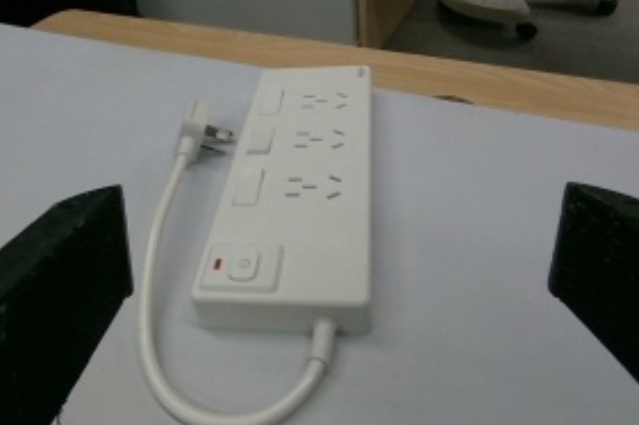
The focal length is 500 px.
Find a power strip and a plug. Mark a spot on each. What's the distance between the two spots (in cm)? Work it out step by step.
Power strip: at (285, 264), depth ≈ 24.3 cm
Plug: at (198, 132), depth ≈ 33.2 cm
Difference in the image plane ≈ 9.4 cm
Depth difference = 33.2 - 24.3 = 8.9 cm
Total distance = √(difference in the image plane² + depth difference²) = √(9.4² + 8.9²) = 12.9 cm
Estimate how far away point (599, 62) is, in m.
1.545
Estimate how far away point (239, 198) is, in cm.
28.2
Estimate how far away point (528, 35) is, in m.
1.698
